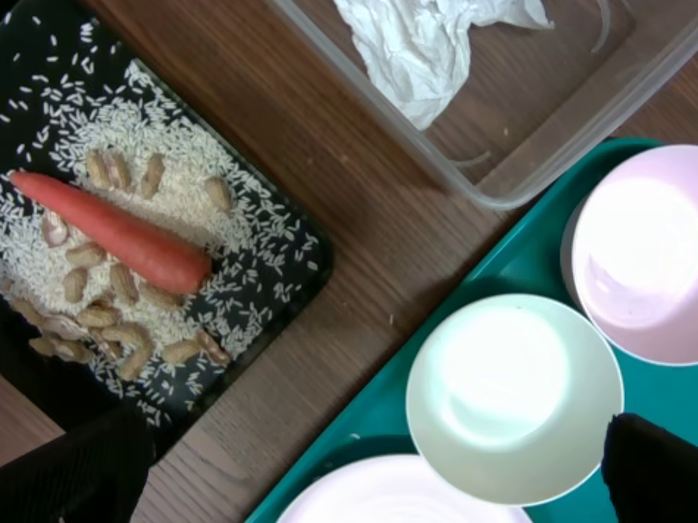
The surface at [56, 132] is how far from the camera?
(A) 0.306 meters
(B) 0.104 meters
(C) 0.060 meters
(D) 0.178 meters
A

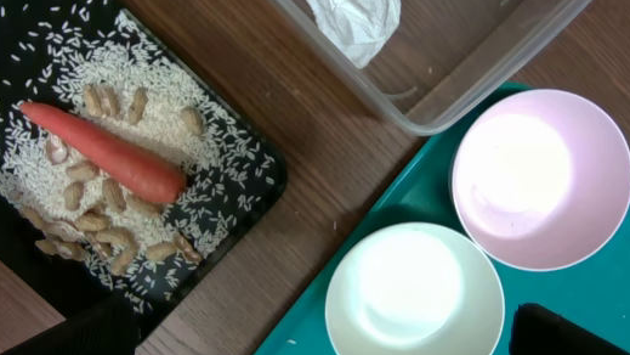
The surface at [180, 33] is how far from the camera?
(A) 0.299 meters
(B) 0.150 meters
A

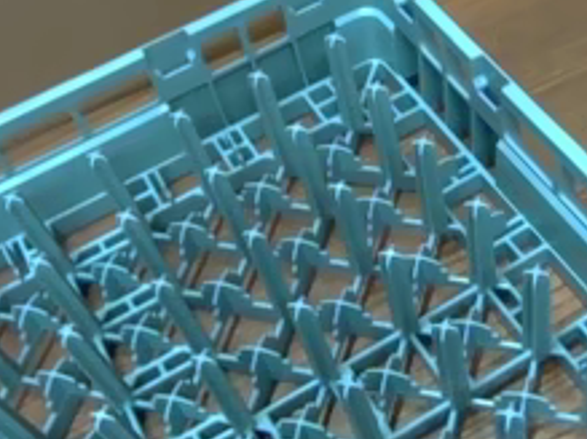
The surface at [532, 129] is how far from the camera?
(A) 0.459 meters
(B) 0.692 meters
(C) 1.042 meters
A

